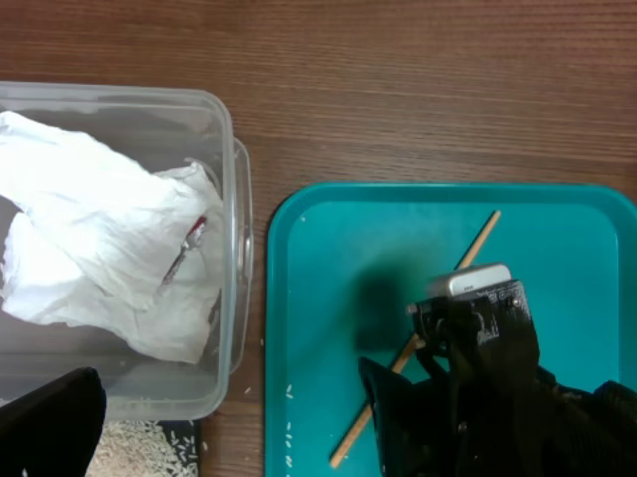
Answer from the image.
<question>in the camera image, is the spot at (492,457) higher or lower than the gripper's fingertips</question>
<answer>lower</answer>
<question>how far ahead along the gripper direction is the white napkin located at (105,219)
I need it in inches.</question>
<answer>roughly 7.8 inches</answer>
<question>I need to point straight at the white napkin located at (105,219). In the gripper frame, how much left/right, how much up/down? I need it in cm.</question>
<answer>left: 14.0 centimetres, down: 4.4 centimetres</answer>
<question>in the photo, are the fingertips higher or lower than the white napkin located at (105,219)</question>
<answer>lower</answer>
